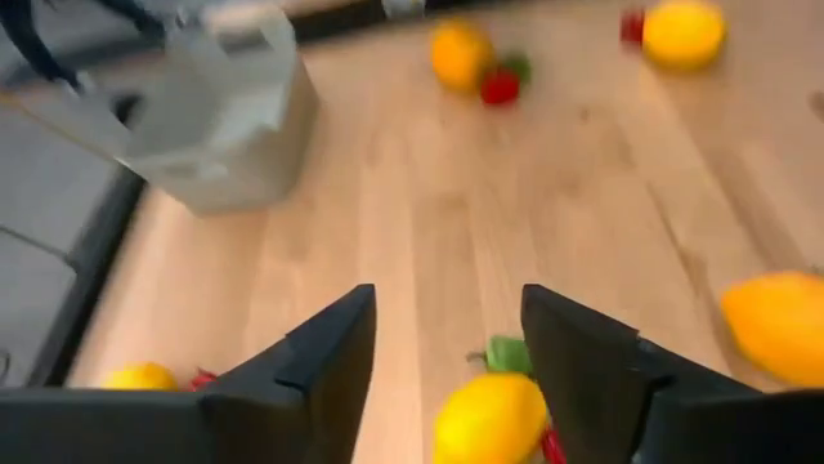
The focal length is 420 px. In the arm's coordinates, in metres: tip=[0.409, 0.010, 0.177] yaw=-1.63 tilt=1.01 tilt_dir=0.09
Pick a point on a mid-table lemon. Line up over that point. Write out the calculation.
Mid-table lemon: at (489, 419)
Going straight down, the gripper lands at: (494, 427)
Error right in the image ≈ -0.002 m
Error up in the image ≈ 0.004 m
Image right, in the arm's axes = (cos(yaw), sin(yaw)) = (cos(-1.63), sin(-1.63)) = (-0.059, -0.998)
Image up, in the arm's axes = (-sin(yaw), cos(yaw)) = (0.998, -0.059)
Move = error right · image right + error up · image up = -0.002 · (-0.059, -0.998) + 0.004 · (0.998, -0.059) = (0.004, 0.002) m
Target = tip + move = (0.409, 0.010) + (0.004, 0.002) = (0.413, 0.012) m
Length of the move = √(0.004² + 0.002²) = 0.004 m
Lined up before moving (within 0.02 m)? 0.004 < 0.02, so yes
